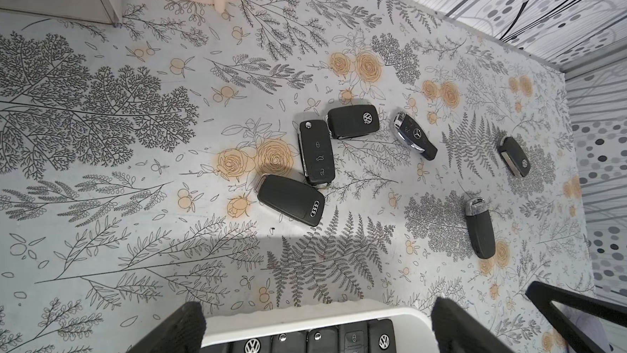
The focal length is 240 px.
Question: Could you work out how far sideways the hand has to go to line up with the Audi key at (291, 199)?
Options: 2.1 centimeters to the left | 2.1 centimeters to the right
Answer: 2.1 centimeters to the left

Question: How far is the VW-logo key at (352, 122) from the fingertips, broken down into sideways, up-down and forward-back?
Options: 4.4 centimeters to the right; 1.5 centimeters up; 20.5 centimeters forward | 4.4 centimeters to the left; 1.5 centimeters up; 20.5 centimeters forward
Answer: 4.4 centimeters to the right; 1.5 centimeters up; 20.5 centimeters forward

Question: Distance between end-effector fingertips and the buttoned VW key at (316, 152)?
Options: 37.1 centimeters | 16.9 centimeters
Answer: 16.9 centimeters

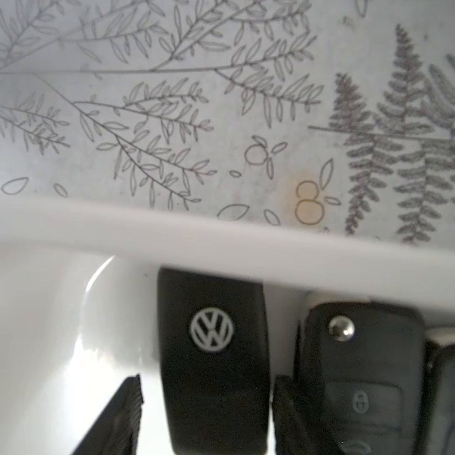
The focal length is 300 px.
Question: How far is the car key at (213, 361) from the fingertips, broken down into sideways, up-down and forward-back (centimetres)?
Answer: 0.2 centimeters to the right; 1.4 centimeters up; 0.0 centimeters back

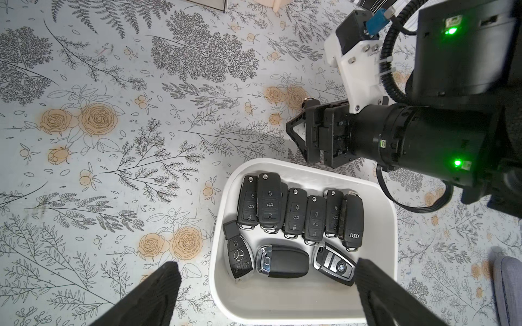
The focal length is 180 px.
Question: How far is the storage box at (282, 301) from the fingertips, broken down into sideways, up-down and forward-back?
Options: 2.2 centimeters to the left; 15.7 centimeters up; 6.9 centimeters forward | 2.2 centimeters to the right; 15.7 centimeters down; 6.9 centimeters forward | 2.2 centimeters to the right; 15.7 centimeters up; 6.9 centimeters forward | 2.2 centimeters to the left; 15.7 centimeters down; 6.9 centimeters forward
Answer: 2.2 centimeters to the right; 15.7 centimeters down; 6.9 centimeters forward

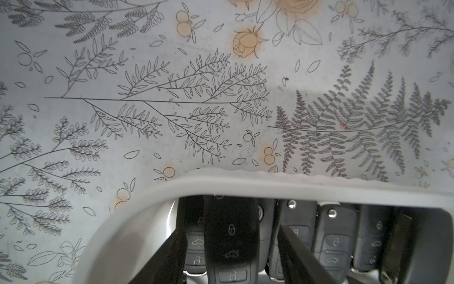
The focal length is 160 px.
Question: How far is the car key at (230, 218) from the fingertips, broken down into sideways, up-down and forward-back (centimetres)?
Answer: 0.1 centimeters to the right; 1.1 centimeters up; 0.1 centimeters forward

